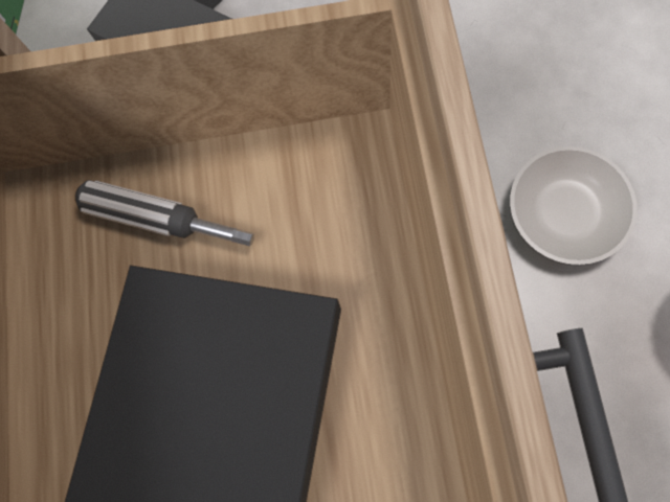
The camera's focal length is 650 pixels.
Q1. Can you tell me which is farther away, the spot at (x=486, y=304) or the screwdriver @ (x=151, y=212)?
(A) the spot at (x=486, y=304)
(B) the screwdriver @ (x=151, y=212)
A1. (B) the screwdriver @ (x=151, y=212)

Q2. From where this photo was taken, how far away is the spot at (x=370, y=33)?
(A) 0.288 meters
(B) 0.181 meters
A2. (A) 0.288 meters

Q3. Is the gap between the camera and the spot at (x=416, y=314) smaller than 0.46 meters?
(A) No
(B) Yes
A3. (B) Yes

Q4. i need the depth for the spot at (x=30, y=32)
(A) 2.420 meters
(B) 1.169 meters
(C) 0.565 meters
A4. (C) 0.565 meters

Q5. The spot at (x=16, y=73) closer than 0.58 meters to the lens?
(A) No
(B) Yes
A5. (B) Yes

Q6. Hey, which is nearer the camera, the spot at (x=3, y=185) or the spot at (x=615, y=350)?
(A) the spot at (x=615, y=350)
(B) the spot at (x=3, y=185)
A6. (B) the spot at (x=3, y=185)

